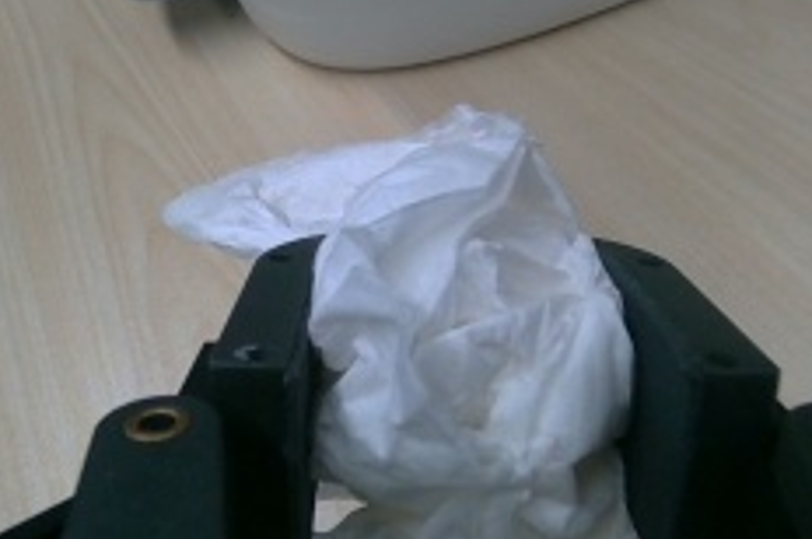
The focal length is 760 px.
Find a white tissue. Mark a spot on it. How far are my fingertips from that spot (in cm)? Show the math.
Where the fingertips would meet: pixel (440, 285), depth ~ 11.2 cm
White tissue: pixel (467, 323), depth ~ 8.0 cm
Forward = object depth - fingertip depth = 8.0 - 11.2 = -3.2 cm
Right of the fingertips ~ 0.0 cm
Down from the fingertips ~ 0.2 cm
Straight-line distance = sqrt(forward**2 + right**2 + down**2) = sqrt((-3.2)**2 + 0.0**2 + 0.2**2) = 3.2 cm
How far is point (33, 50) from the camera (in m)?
0.260
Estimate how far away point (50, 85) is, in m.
0.247
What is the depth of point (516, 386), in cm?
8.0
